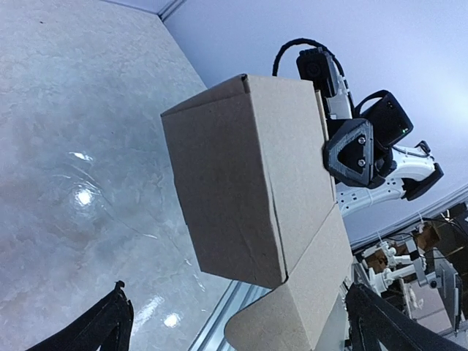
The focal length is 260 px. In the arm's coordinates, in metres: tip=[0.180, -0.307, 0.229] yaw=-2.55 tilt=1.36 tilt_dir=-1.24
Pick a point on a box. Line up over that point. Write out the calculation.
Box: at (256, 188)
Where the gripper would land: (73, 327)
Gap right in the image: about -0.007 m (as if seen from straight overhead; perspective puts the point's pixel right of the landing spot)
Gap up in the image: about 0.047 m
Image right, in the arm's axes = (cos(yaw), sin(yaw)) = (cos(-2.55), sin(-2.55)) = (-0.830, -0.558)
Image up, in the arm's axes = (-sin(yaw), cos(yaw)) = (0.558, -0.830)
Move = gap right * image right + gap up * image up = -0.007 * (-0.830, -0.558) + 0.047 * (0.558, -0.830) = (0.032, -0.035) m
Target = tip + move = (0.180, -0.307) + (0.032, -0.035) = (0.212, -0.342) m
Distance to move = sqrt(0.032^2 + (-0.035)^2) = 0.047 m
Lined up to begin with (within 0.02 m)? 0.047 >= 0.02, so no
